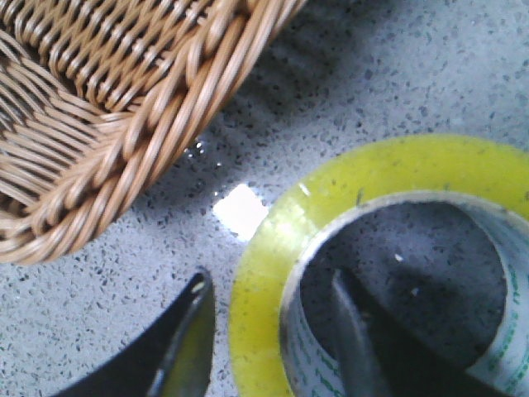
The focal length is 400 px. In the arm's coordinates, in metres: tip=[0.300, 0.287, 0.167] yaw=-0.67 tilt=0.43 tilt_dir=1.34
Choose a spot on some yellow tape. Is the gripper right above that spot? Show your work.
Yellow tape: at (488, 169)
Going straight down, the gripper lands at: (270, 299)
Gap right in the image ≈ 0.060 m
Gap up in the image ≈ 0.035 m
Image right, in the arm's axes = (cos(yaw), sin(yaw)) = (cos(-0.67), sin(-0.67)) = (0.784, -0.621)
Image up, in the arm's axes = (-sin(yaw), cos(yaw)) = (0.621, 0.784)
Move = gap right × image right + gap up × image up = 0.060 × (0.784, -0.621) + 0.035 × (0.621, 0.784) = (0.069, -0.010) m
Goal = tip + move = (0.300, 0.287) + (0.069, -0.010) = (0.369, 0.277) m
Distance to move = √(0.069² + (-0.010)²) = 0.070 m
Lined up (within 0.02 m)? 0.070 ≥ 0.02, so no
